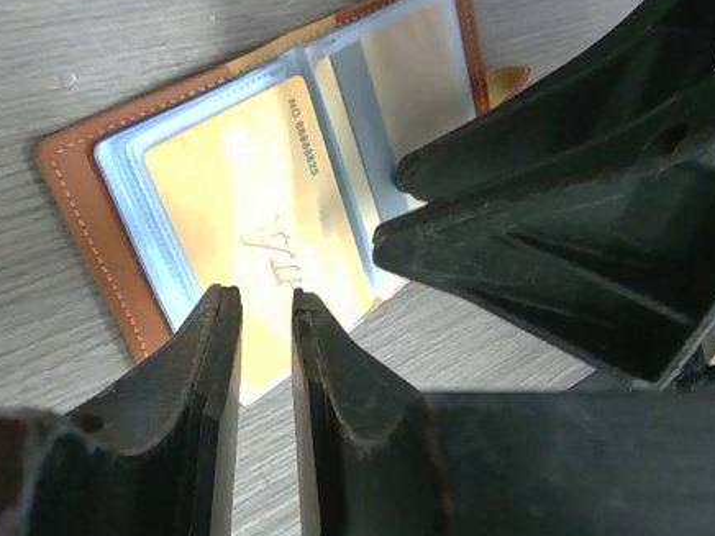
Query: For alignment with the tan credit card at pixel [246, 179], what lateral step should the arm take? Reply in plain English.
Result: 6 mm left or so.
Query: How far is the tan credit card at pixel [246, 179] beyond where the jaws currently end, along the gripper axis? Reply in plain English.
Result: Approx. 50 mm.
